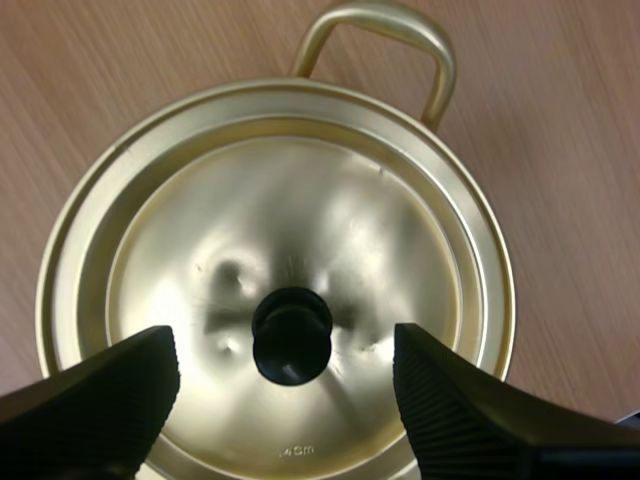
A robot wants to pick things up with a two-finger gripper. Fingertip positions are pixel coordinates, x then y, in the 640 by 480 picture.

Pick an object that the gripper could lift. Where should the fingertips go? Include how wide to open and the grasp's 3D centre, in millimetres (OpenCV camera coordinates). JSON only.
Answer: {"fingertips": [[222, 317], [359, 340]], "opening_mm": 50, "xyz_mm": [-13, 33, 141]}

